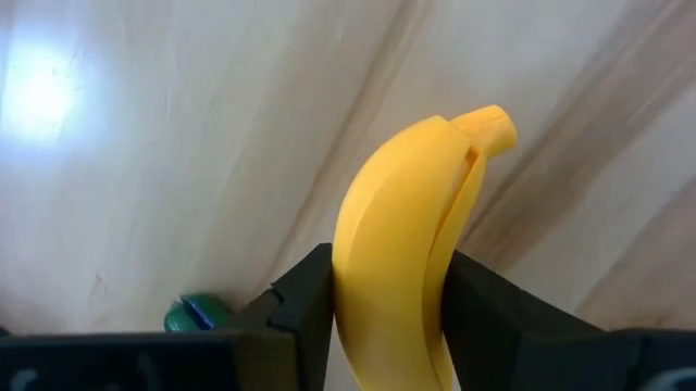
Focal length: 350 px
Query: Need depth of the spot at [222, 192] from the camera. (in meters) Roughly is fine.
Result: Approximately 0.14 meters.
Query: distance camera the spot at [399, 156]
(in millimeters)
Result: Approximately 78 millimeters.
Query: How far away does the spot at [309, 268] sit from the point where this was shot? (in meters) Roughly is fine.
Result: Approximately 0.09 meters.
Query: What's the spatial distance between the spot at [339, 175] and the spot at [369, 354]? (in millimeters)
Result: Approximately 63 millimeters.
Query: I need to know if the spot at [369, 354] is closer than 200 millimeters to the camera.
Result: Yes.
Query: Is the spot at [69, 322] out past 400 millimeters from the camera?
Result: No.
